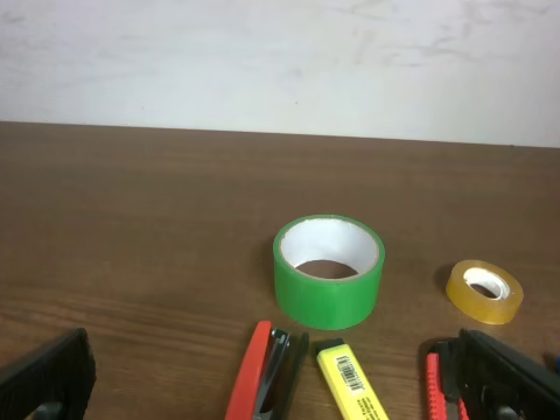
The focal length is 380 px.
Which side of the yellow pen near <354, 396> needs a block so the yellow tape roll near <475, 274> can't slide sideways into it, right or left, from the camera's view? Right.
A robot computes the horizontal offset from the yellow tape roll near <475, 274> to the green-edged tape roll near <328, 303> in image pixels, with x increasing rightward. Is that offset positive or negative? Negative.
